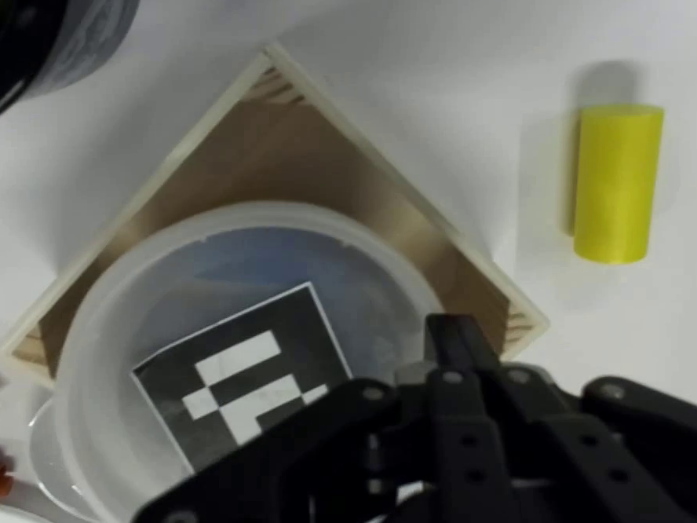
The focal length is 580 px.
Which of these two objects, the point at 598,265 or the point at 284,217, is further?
the point at 598,265

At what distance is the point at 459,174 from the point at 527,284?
66 mm

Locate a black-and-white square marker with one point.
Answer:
(242, 370)

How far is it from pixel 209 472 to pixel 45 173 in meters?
0.178

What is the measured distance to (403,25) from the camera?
0.719ft

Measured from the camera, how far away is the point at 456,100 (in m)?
0.233

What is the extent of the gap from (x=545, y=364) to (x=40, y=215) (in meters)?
0.243

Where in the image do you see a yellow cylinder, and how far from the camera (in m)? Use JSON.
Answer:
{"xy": [618, 182], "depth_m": 0.228}

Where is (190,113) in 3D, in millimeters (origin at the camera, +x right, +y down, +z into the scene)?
(-61, -57, 224)

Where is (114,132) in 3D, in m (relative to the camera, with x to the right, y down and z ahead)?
(-0.091, -0.050, 0.224)

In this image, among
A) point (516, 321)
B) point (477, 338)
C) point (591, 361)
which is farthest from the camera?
point (591, 361)

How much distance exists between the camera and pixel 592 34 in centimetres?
22.7

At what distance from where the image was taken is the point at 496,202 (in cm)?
25.2

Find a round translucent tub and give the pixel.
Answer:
(101,410)

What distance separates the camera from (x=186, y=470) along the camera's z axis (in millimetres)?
204

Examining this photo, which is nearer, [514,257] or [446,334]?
[446,334]

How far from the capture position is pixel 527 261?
0.872 ft

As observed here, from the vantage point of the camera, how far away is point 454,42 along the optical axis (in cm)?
22.3

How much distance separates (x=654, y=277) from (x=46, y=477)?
1.002ft

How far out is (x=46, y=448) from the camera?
0.269 metres
